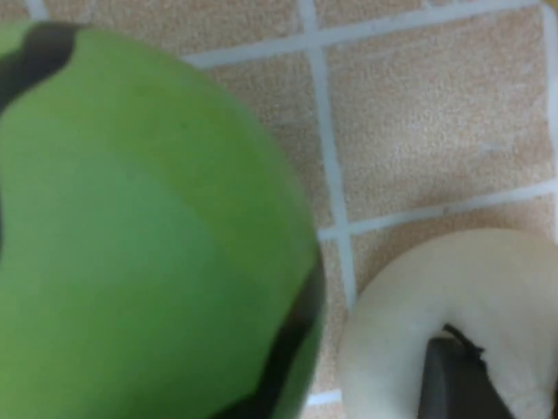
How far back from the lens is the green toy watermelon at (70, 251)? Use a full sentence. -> The green toy watermelon at (70, 251) is at a depth of 0.059 metres.
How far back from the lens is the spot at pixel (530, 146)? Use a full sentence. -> The spot at pixel (530, 146) is at a depth of 0.136 metres.
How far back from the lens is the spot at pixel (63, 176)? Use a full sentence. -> The spot at pixel (63, 176) is at a depth of 0.061 metres.
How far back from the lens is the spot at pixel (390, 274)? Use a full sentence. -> The spot at pixel (390, 274) is at a depth of 0.125 metres.
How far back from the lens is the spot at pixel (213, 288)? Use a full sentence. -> The spot at pixel (213, 288) is at a depth of 0.064 metres.
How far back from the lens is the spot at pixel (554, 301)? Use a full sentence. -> The spot at pixel (554, 301) is at a depth of 0.115 metres.
